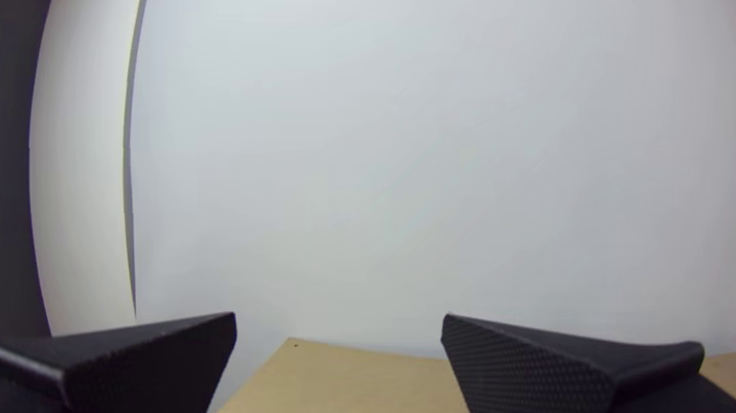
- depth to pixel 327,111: 56.4 cm
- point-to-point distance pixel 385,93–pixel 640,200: 49.2 cm
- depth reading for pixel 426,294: 56.1 cm
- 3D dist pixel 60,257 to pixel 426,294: 100.1 cm
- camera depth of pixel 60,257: 72.9 cm
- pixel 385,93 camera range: 54.7 cm
